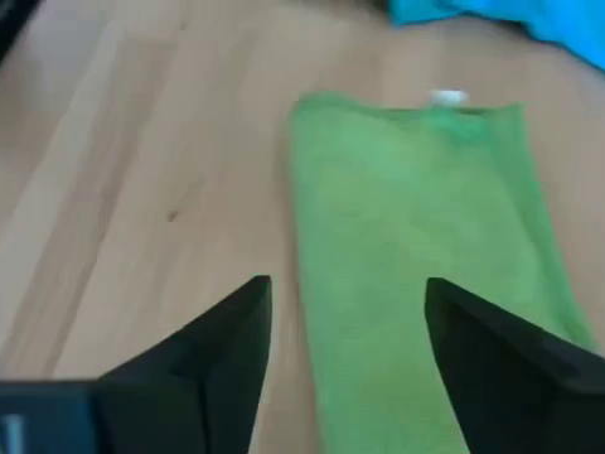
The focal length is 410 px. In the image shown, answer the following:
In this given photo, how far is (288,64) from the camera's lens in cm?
28.0

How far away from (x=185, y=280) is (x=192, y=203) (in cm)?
4.4

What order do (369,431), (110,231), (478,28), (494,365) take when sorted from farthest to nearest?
(478,28) > (110,231) > (369,431) > (494,365)

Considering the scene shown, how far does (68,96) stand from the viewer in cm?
24.7

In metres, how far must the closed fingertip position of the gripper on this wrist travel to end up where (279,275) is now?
0.108

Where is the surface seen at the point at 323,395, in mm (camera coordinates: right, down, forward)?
(10, 78, 190)

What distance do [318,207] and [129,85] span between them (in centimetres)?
14.0

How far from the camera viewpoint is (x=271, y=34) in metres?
0.291

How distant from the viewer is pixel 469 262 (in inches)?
9.01

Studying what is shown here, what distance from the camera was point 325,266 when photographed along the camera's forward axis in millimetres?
218

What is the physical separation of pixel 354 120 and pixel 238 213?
0.100 m

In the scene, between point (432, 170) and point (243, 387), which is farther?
point (432, 170)

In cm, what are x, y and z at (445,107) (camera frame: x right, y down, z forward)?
(9.9, -8.2, 27.9)

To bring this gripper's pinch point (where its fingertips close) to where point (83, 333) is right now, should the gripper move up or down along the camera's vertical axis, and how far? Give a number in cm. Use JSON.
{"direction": "down", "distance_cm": 3.0}

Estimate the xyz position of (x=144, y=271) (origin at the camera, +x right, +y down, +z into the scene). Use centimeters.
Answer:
(-7.8, 2.2, 20.6)

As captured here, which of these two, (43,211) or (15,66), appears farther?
(15,66)

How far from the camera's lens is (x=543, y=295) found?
225 millimetres

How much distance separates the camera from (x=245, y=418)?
0.074m

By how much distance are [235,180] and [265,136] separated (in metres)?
0.036

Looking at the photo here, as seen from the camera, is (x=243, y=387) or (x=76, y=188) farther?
(x=76, y=188)

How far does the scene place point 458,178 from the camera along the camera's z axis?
10.01 inches

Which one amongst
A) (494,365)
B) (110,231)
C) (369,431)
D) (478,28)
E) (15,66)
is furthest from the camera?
(478,28)

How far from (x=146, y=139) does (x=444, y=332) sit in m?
0.206

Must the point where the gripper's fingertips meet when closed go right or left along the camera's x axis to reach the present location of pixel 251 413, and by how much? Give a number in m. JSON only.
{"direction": "left", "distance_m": 0.025}

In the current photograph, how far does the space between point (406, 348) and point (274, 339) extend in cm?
6.6

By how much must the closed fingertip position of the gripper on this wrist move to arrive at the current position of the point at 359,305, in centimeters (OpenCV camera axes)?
(1.4, 2.2, 10.2)

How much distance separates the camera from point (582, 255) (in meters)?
0.241
